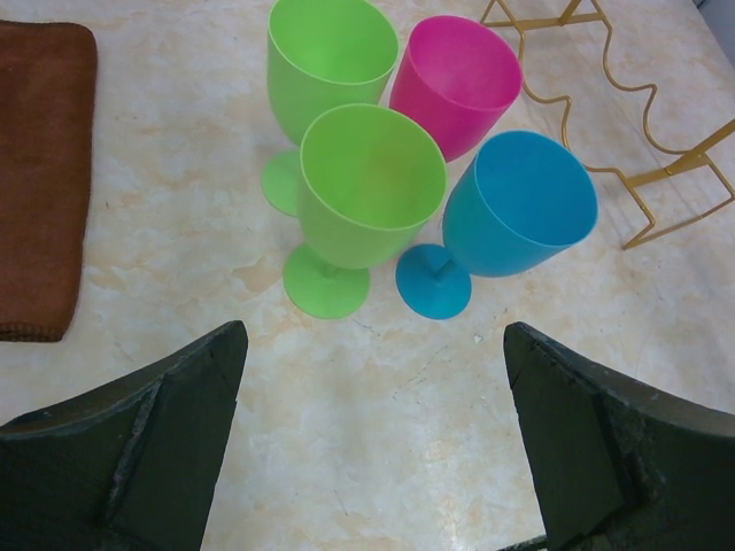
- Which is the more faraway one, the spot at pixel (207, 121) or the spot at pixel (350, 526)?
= spot at pixel (207, 121)
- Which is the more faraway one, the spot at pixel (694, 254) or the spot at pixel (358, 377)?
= spot at pixel (694, 254)
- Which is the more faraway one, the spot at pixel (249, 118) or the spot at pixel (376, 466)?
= spot at pixel (249, 118)
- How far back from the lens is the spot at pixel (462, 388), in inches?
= 15.1
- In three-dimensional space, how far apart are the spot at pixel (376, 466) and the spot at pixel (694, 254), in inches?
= 17.7
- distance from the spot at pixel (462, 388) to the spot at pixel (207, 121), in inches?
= 13.2
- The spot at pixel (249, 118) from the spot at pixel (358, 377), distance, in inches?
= 10.5
